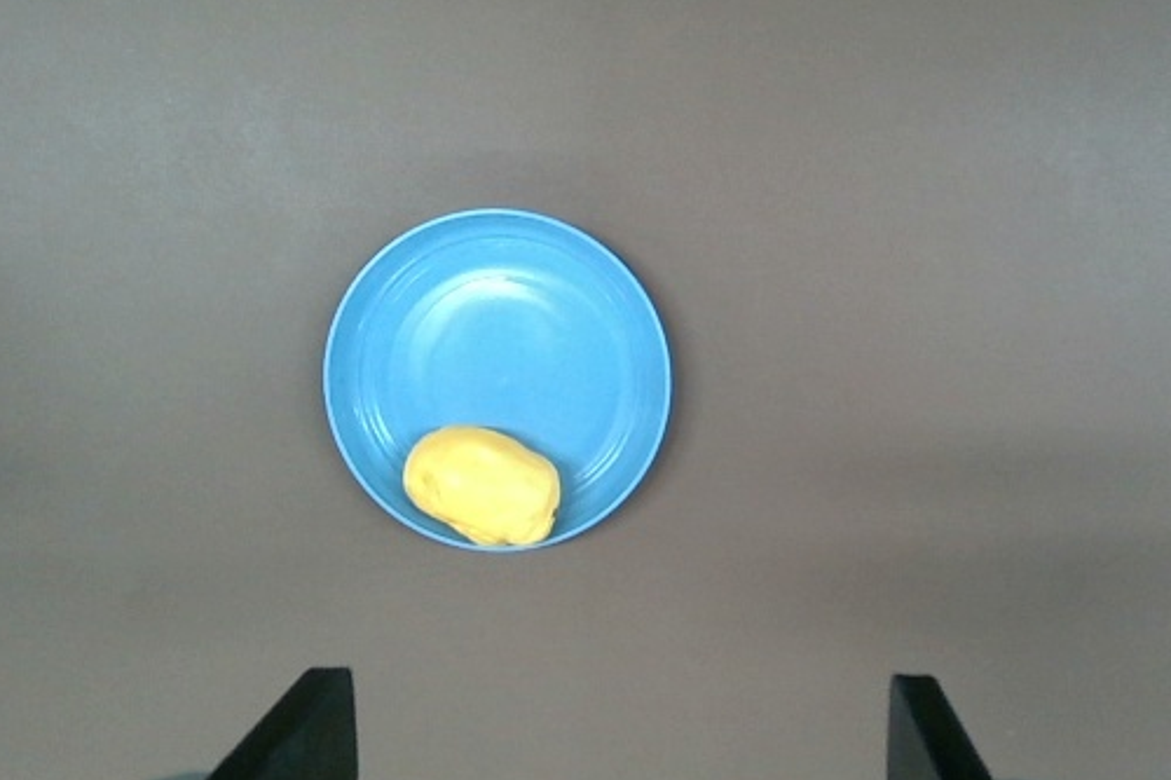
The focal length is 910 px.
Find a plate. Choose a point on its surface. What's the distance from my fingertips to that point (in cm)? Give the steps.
Where the fingertips would meet: at (629, 692), depth: about 16.4 cm
Plate: at (500, 322), depth: about 54.1 cm
Ahead = object depth - fingertip depth = 54.1 - 16.4 = 37.7 cm
Right of the fingertips: about -10.2 cm
Down from the fingertips: about -8.4 cm
Distance = sqrt(ahead^2 + right^2 + down^2) = sqrt(37.7^2 + (-10.2)^2 + (-8.4)^2) = 39.9 cm
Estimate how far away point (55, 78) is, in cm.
52.2
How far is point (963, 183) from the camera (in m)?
0.547
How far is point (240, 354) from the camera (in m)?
0.541
